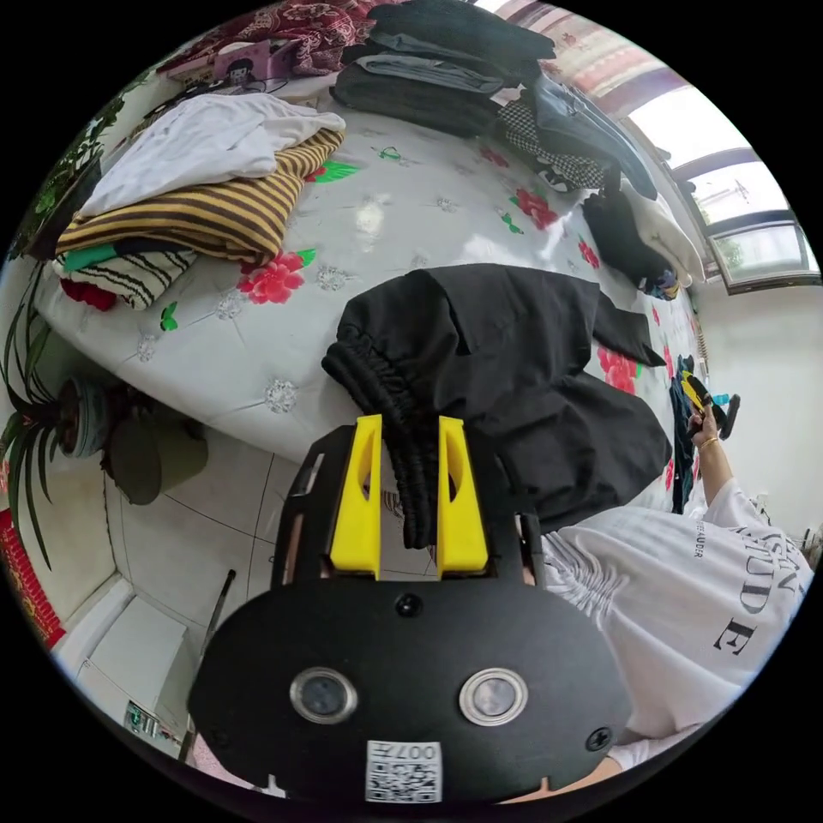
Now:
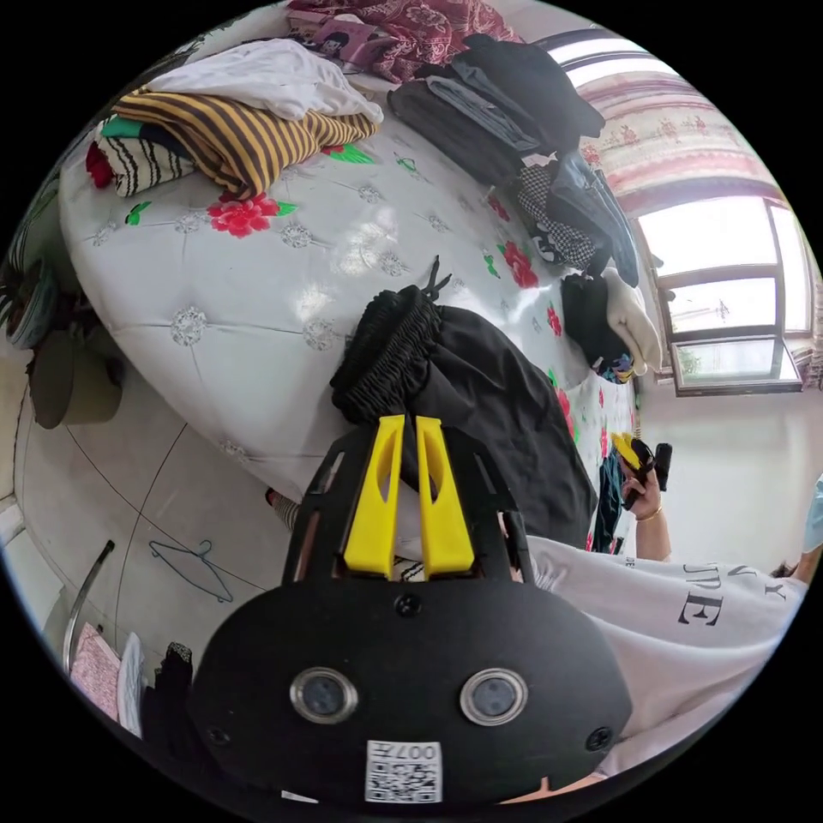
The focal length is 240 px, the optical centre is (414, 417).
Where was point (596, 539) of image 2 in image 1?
[677, 464]
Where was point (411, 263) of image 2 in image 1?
[437, 258]
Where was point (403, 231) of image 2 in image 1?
[419, 228]
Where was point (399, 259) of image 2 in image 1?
[427, 258]
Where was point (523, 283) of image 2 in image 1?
[546, 227]
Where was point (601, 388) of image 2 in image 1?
[653, 306]
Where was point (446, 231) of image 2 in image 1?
[457, 208]
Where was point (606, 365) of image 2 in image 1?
[652, 284]
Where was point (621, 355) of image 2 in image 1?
[663, 271]
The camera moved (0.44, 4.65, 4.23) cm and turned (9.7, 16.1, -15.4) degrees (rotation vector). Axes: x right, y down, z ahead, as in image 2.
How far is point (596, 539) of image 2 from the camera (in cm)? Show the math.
In image 1: (677, 464)
Lens distortion: too large to triangulate
Depth ≈ 81.6 cm
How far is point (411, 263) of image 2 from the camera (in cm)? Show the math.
In image 1: (437, 258)
Lens distortion: too large to triangulate
Depth ≈ 28.9 cm
